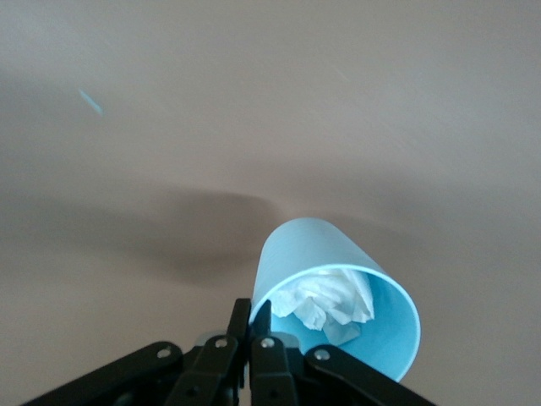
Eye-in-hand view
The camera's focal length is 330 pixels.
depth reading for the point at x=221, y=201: 26 centimetres.
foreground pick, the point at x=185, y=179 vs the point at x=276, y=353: The point at x=276, y=353.
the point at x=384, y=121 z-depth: 25 centimetres.
